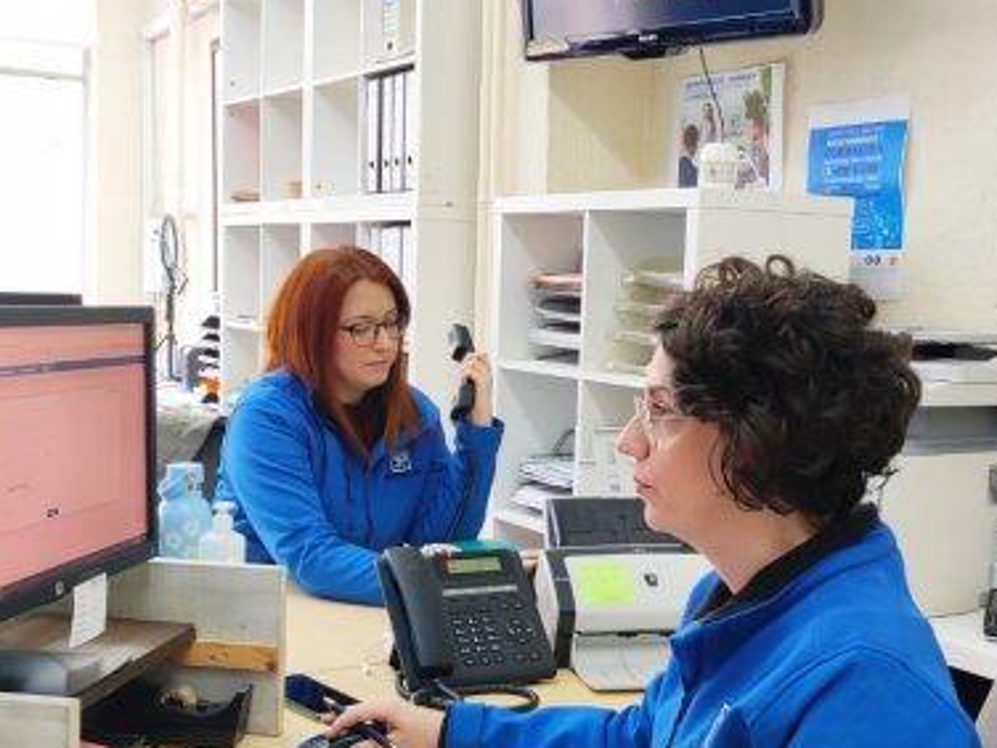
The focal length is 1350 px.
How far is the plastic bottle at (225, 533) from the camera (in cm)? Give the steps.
Opposite edges: (222, 502), (222, 563)
Real size ~ 8.7 cm
Size in pixels = 563 - 502 = 61 px
Distance from the camera = focal length * real size / size in pixels = 1350 * 8.7 / 61 = 192.5 cm
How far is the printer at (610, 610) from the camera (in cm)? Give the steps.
Opposite edges: (537, 571), (708, 571)
Real size ~ 24.8 cm
Size in pixels = 708 - 537 = 171 px
Distance from the camera = focal length * real size / size in pixels = 1350 * 24.8 / 171 = 195.8 cm
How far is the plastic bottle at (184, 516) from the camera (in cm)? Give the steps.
Opposite edges: (184, 461), (184, 560)
Real size ~ 14.4 cm
Size in pixels = 560 - 461 = 99 px
Distance from the camera = focal length * real size / size in pixels = 1350 * 14.4 / 99 = 196.4 cm
